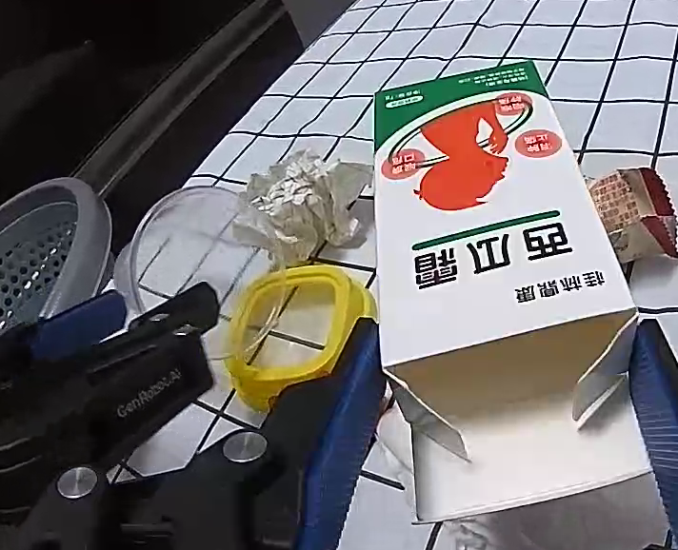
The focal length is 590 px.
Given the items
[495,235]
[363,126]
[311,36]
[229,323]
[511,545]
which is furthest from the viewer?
[311,36]

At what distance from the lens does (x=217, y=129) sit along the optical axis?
0.817 meters

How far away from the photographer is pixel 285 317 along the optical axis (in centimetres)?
28.5

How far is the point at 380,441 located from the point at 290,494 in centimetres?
14.8

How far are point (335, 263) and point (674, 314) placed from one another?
16.3 centimetres

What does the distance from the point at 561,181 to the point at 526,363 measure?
4.3 centimetres

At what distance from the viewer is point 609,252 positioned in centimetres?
10.3

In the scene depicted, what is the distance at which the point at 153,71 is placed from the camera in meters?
0.708

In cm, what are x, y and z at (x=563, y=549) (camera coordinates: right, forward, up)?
(6.5, 16.4, -9.1)

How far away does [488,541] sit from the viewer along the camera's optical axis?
178 mm

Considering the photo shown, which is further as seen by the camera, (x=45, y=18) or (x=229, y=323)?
(x=45, y=18)

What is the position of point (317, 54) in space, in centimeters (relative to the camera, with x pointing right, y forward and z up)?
(-2.4, 47.5, 18.4)

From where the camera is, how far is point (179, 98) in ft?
2.462

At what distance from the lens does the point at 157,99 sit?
2.366 ft

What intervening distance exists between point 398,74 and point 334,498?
0.360 metres

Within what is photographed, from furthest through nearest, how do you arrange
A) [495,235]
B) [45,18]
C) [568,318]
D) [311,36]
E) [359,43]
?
[311,36] → [45,18] → [359,43] → [495,235] → [568,318]

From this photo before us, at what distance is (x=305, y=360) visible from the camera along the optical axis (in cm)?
26.4

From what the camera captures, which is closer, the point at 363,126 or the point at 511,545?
the point at 511,545

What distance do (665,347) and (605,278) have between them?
0.018 metres

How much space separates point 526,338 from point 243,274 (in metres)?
0.235

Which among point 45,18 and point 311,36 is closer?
point 45,18

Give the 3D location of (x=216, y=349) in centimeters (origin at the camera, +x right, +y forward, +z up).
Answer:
(-6.3, 29.0, -3.8)

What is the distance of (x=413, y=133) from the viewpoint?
151mm
